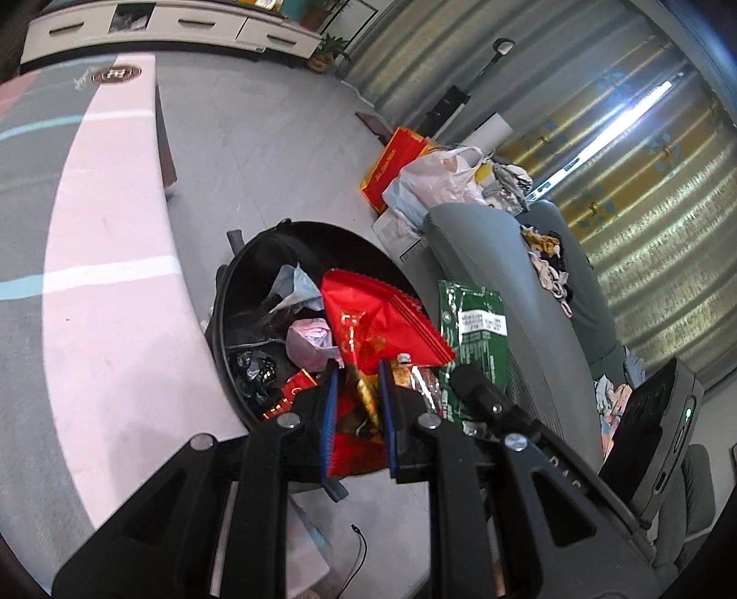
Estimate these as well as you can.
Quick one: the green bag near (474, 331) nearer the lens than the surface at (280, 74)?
yes
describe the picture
A black two-fingered gripper is over a round black bin holding wrappers and crumpled trash, in a living room with a cloth-covered table, a grey sofa and curtains.
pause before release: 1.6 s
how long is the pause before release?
1.6 s
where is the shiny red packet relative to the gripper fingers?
The red packet is at the tips of the gripper fingers, partly behind them.
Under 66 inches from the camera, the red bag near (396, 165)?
yes
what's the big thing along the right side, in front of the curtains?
It's a grey sofa with some clothes on it.
